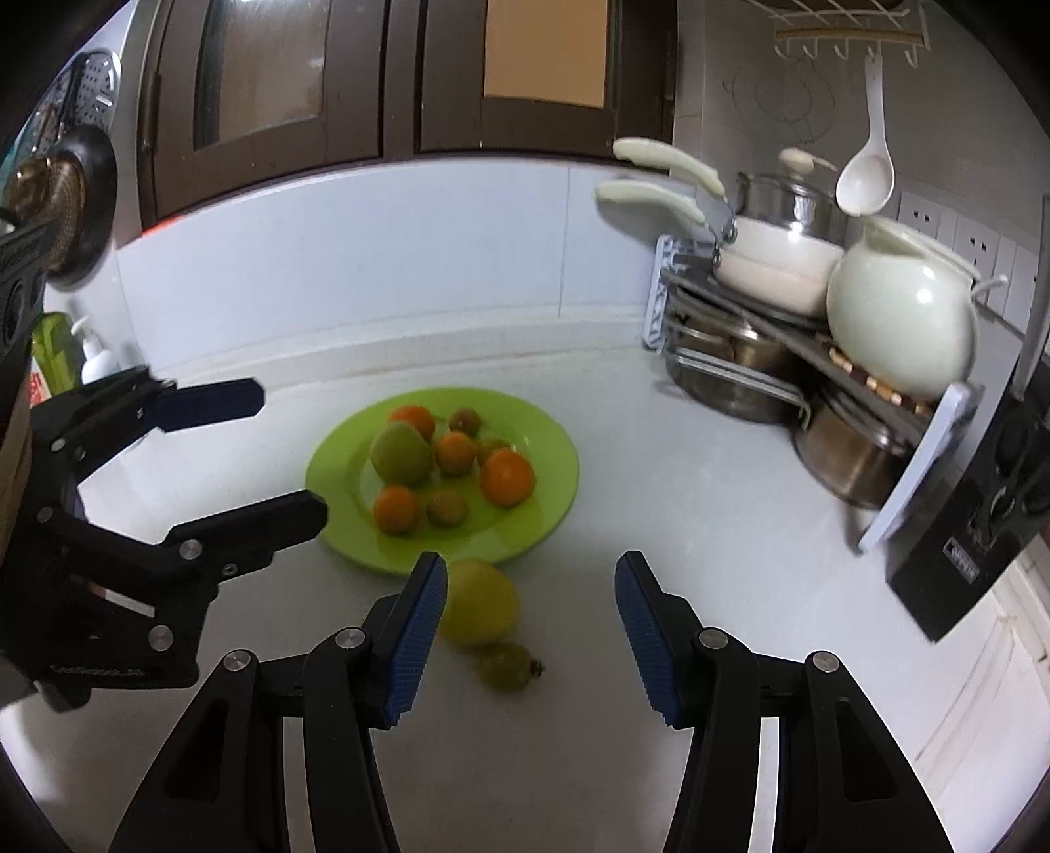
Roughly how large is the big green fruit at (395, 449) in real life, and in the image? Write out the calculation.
Real size ≈ 4.8 cm
Opposite edges: (380, 431), (421, 481)
Size in pixels = √((421 − 380)² + (481 − 431)²) = 65 px
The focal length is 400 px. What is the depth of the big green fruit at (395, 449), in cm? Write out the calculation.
Distance from the camera = focal length × real size ÷ size in pixels = 400 × 4.8 ÷ 65 = 29.5 cm
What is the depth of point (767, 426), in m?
0.41
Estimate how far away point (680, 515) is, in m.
0.30
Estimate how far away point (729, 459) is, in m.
0.36
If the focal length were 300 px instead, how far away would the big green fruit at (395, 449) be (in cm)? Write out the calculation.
Distance from the camera = focal length × real size ÷ size in pixels = 300 × 4.8 ÷ 65 = 22.2 cm
